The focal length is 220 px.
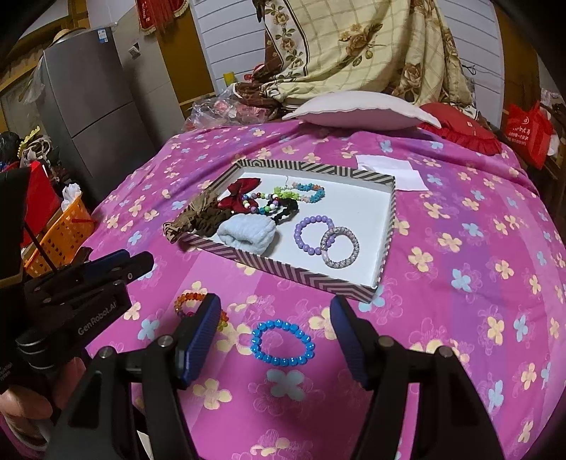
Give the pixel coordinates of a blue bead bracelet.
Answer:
(279, 324)

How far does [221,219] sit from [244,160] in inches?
7.22

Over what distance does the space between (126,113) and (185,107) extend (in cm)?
43.4

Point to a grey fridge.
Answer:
(88, 106)

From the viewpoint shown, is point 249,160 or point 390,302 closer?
point 390,302

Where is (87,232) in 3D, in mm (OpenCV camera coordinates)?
(-549, -28, 466)

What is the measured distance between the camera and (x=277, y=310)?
0.24 meters

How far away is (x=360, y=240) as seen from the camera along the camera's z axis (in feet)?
0.94

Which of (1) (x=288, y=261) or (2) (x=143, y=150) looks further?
(2) (x=143, y=150)

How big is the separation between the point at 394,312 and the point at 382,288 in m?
0.03

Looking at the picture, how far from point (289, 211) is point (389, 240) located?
15.5 centimetres

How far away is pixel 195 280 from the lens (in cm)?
29.9

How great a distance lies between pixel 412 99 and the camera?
669 mm

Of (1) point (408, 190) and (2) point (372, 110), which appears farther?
(2) point (372, 110)

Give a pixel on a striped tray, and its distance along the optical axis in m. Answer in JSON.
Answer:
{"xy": [283, 272], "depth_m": 0.258}

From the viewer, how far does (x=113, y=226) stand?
0.46 m

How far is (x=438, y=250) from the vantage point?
24.4 cm

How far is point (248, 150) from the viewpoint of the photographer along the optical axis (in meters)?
0.55

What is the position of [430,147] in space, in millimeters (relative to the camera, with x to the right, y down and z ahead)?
(394, -236, 398)

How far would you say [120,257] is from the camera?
17.3 cm

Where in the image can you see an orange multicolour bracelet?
(188, 301)
